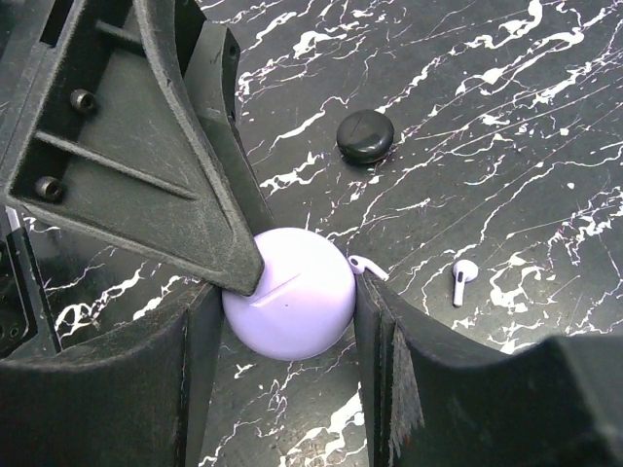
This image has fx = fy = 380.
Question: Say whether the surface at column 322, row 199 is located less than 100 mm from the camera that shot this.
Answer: no

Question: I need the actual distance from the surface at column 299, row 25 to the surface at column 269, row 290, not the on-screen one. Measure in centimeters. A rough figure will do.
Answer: 38 cm

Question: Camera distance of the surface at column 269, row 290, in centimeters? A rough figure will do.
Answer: 13 cm

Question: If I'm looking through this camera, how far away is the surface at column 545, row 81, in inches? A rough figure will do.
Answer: 13 in

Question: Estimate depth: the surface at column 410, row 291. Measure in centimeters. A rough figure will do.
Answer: 28 cm

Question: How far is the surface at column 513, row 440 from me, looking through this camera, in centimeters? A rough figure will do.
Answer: 5 cm

